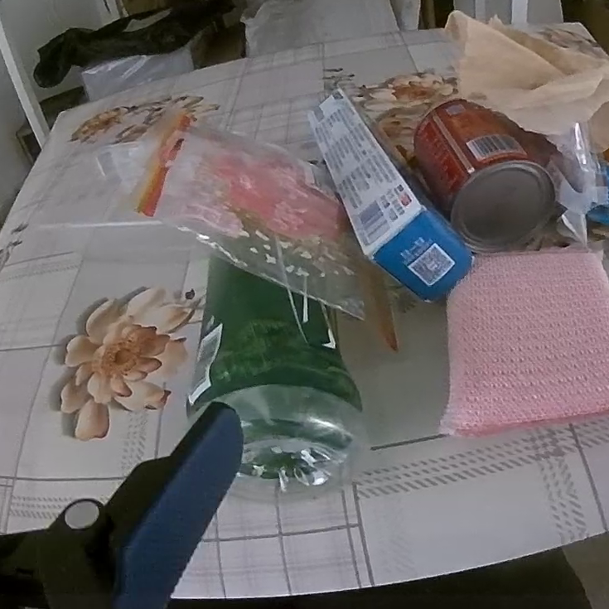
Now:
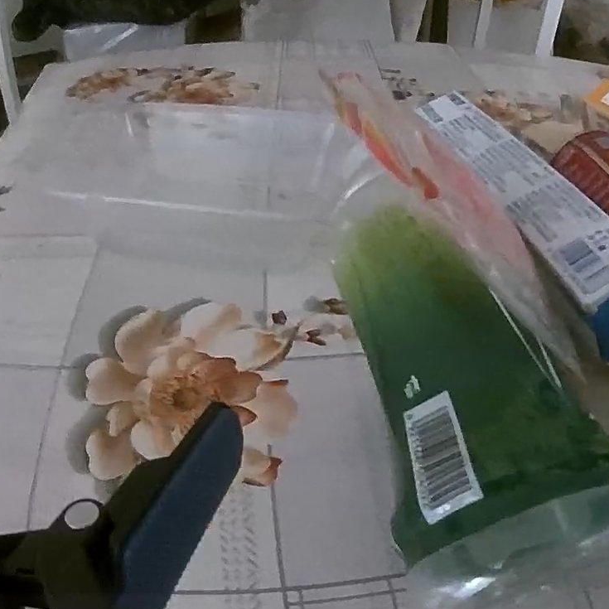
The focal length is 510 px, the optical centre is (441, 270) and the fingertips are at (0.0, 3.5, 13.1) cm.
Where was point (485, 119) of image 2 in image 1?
[351, 109]
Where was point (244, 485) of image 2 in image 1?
[143, 409]
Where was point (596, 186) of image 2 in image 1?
[436, 150]
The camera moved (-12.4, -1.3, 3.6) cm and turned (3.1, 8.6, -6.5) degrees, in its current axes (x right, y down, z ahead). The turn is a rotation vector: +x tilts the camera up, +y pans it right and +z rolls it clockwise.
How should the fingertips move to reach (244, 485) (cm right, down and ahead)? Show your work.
In image 1: (143, 409)
Lens distortion: too large to triangulate
Depth by eye: about 16.1 cm
Right of the camera: about -7.1 cm
Down from the camera: about 7.7 cm
From the fingertips = (right, down, depth) - fingertips = (-7.1, 7.7, 16.1) - (0.0, 3.5, 13.1) = (-7.1, 4.2, 3.0) cm
Would closing now pinch that exact spot? no
